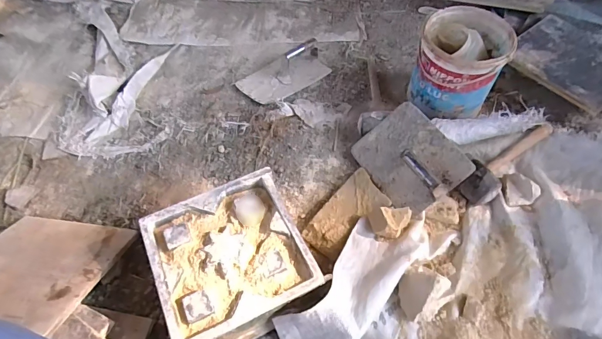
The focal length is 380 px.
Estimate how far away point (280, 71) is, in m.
0.948
